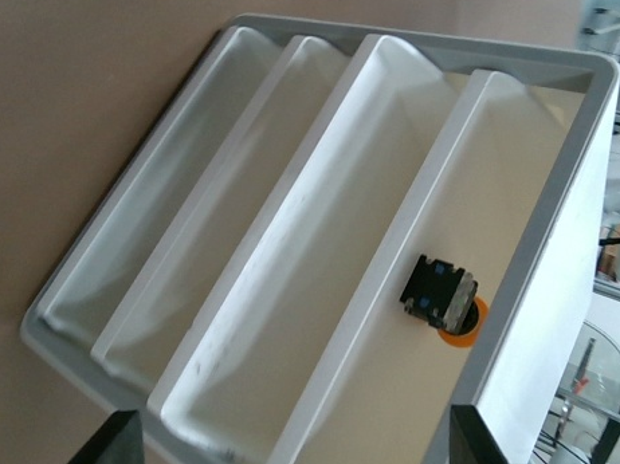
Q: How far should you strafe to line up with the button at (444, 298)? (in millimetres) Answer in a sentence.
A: For the fingers to line up with the button at (444, 298), the hand should shift 73 mm to the right.
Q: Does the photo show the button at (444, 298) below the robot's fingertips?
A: No.
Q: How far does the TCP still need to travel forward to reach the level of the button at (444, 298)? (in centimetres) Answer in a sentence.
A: Along the gripper's pointing direction, the button at (444, 298) lies ahead of the fingertips by 12.8 cm.
